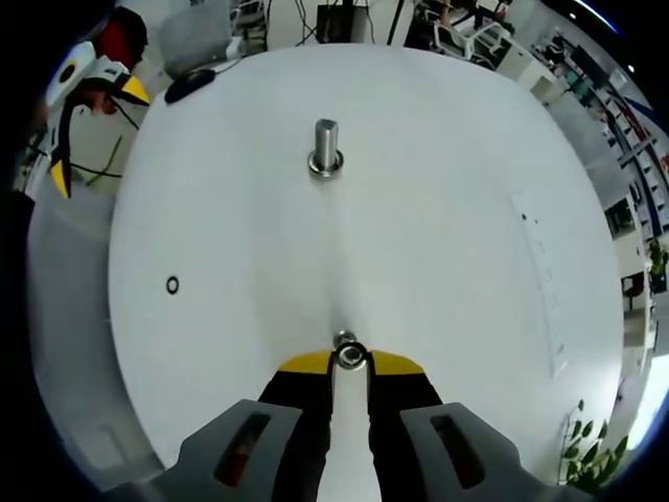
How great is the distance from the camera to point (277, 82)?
0.265 metres

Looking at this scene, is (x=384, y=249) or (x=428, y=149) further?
(x=428, y=149)

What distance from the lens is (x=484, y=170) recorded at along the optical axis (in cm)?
24.9

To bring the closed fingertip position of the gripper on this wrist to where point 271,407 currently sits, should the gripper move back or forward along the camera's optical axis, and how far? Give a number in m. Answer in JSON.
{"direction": "back", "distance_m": 0.069}

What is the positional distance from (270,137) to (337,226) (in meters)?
0.144

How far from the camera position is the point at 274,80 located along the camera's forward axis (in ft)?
0.873

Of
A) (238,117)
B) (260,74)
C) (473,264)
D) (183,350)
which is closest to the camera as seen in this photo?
(183,350)

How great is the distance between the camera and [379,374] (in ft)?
0.264

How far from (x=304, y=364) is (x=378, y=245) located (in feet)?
0.470

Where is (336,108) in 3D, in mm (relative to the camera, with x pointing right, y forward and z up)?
(-9, 253, 200)

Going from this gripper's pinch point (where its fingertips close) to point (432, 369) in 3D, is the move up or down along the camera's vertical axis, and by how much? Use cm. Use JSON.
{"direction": "down", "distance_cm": 4.7}

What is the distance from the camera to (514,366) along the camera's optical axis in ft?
0.607

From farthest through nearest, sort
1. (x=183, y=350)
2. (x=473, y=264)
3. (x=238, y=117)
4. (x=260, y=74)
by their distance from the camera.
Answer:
1. (x=260, y=74)
2. (x=238, y=117)
3. (x=473, y=264)
4. (x=183, y=350)

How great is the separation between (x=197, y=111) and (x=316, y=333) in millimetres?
371

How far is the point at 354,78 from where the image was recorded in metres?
0.278

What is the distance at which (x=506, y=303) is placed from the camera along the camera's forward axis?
204 millimetres

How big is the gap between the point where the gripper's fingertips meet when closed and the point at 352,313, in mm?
65

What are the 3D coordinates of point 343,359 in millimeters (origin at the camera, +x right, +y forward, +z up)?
(0, 118, -59)

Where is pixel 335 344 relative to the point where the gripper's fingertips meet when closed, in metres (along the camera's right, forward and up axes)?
(-0.011, 0.056, -0.015)

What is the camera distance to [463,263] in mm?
211

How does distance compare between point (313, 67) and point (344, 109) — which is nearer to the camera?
point (344, 109)

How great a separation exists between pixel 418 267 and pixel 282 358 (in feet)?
0.495

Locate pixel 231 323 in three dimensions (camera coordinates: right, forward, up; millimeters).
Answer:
(-101, 177, -61)

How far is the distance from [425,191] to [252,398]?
276mm

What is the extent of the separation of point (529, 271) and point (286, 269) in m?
0.299

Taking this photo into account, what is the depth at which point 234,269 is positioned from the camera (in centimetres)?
19.0
